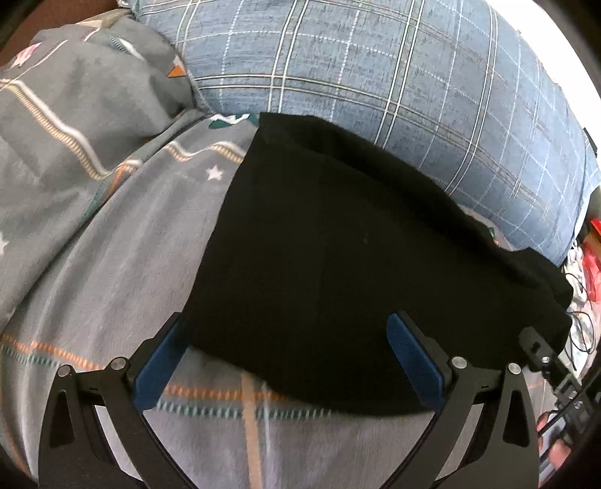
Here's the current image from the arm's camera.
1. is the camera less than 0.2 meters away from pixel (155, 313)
yes
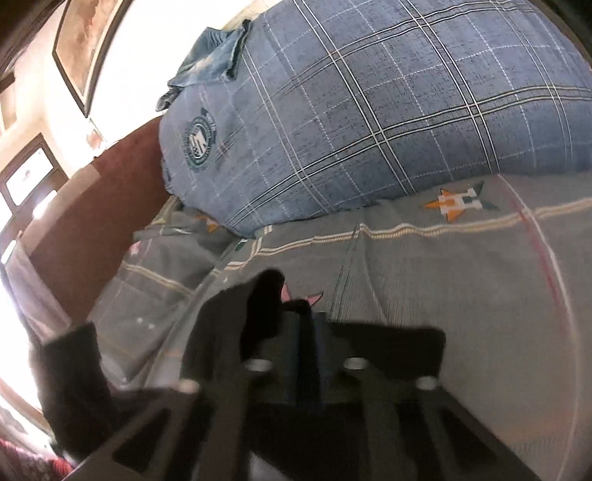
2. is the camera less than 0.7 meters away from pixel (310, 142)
yes
